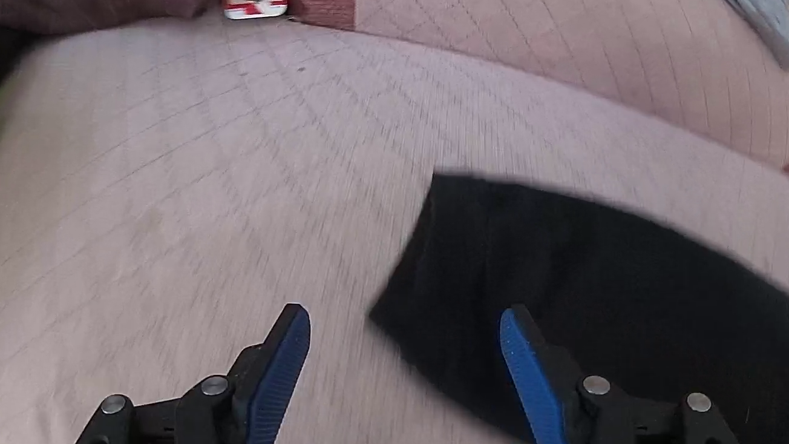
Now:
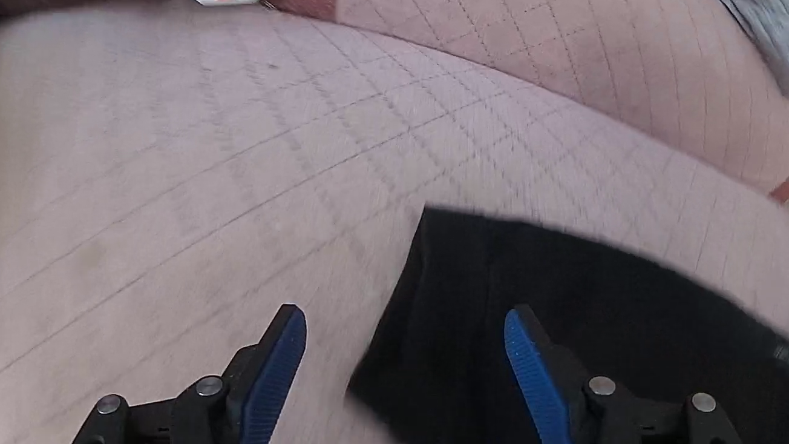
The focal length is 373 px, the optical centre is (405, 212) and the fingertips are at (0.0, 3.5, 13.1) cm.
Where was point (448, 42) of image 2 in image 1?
[456, 42]
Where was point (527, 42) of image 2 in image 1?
[526, 36]
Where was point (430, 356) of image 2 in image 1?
[438, 288]
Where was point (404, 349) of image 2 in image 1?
[416, 287]
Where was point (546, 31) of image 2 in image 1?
[543, 25]
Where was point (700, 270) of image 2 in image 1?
[704, 231]
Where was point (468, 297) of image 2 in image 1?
[471, 241]
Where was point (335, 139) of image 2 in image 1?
[358, 124]
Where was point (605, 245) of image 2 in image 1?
[603, 205]
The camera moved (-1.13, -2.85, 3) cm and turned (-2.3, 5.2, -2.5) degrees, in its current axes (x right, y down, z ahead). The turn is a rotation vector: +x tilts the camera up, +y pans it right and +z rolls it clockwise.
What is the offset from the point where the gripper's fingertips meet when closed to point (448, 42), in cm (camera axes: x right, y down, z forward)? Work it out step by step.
Match in image 1: (456, 42)
Lens distortion: too large to triangulate
Estimated depth ≈ 29.9 cm
Right of the camera ≈ 3.7 cm
Down from the camera ≈ -14.9 cm
From the fingertips = (right, down, depth) − fingertips = (3.7, -14.9, 29.9) − (0.0, 3.5, 13.1) = (3.7, -18.4, 16.8) cm
Would the fingertips close on that exact spot? no
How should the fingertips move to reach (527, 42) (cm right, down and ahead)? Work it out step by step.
Match in image 1: (526, 36)
Lens distortion: too large to triangulate
Estimated depth ≈ 28.6 cm
Right of the camera ≈ 10.5 cm
Down from the camera ≈ -14.8 cm
From the fingertips = (right, down, depth) − fingertips = (10.5, -14.8, 28.6) − (0.0, 3.5, 13.1) = (10.5, -18.3, 15.5) cm
Would the fingertips close on that exact spot? no
